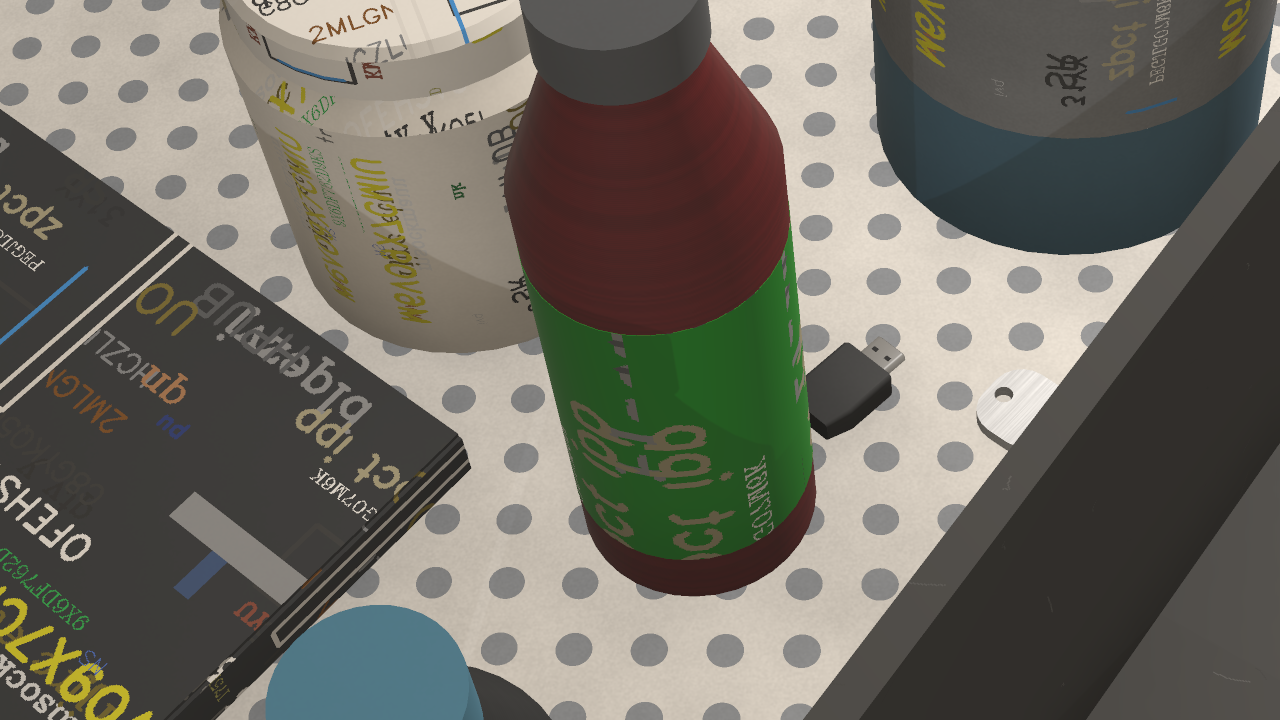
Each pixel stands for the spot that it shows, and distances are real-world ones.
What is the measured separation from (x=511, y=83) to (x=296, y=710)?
0.164 m

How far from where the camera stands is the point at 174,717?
0.473 m

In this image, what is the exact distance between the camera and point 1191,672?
0.464 m

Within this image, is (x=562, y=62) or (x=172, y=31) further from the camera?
(x=172, y=31)

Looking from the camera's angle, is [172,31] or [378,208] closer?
[378,208]

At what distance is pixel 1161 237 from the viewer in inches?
20.83

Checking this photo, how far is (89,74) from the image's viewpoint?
59.6 cm

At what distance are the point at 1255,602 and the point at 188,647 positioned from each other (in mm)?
214

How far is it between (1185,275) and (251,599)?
0.686 feet

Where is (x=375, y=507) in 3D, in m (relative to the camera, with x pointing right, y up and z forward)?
(-0.055, -0.031, 0.495)

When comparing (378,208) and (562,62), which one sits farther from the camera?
(378,208)

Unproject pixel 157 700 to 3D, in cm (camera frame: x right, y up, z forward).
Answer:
(-9.7, -6.8, 47.5)

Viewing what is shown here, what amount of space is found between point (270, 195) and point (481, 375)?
78 millimetres

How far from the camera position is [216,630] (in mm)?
483

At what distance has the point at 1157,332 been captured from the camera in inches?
14.69

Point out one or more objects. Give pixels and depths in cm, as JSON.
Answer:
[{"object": "bottle", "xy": [663, 292], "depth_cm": 40.5}]

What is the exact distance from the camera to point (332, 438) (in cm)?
50.7

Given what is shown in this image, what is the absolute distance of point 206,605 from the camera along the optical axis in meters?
0.486
